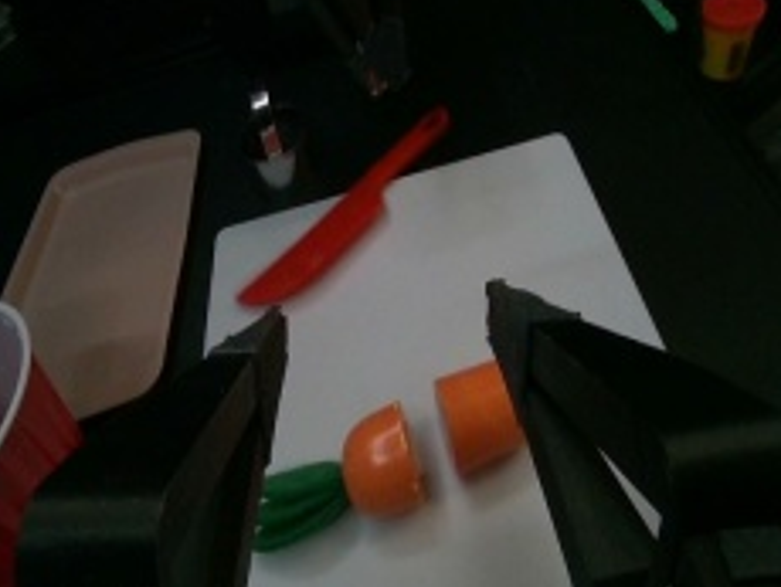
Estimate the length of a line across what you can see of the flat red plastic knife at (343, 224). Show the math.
Physical size ≈ 18.4 cm
Edges: (256, 308), (447, 125)
Apparent size = √((447 − 256)² + (308 − 125)²) = 265 px
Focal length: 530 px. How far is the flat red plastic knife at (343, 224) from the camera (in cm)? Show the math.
Depth = focal length × physical size ÷ apparent size = 530 × 18.4 ÷ 265 = 36.8 cm
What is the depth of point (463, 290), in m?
0.337
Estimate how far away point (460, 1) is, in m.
0.527
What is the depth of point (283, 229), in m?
0.397
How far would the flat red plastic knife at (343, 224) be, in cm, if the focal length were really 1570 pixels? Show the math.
Depth = focal length × physical size ÷ apparent size = 1570 × 18.4 ÷ 265 = 109.0 cm
